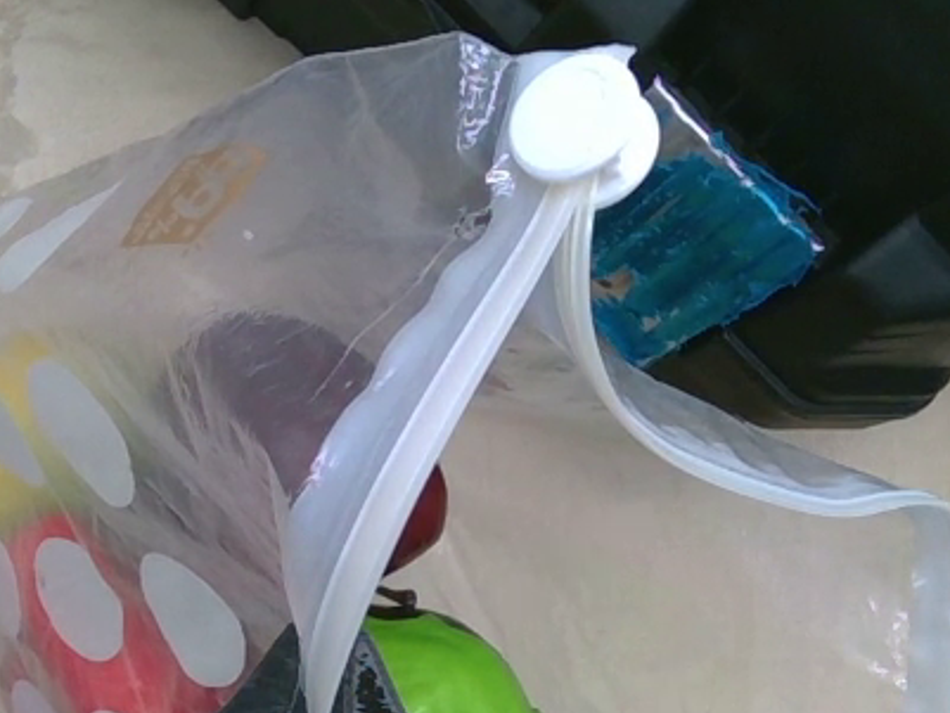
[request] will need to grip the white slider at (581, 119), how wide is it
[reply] roughly 1.6 cm
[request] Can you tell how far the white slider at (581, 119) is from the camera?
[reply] roughly 11.5 cm
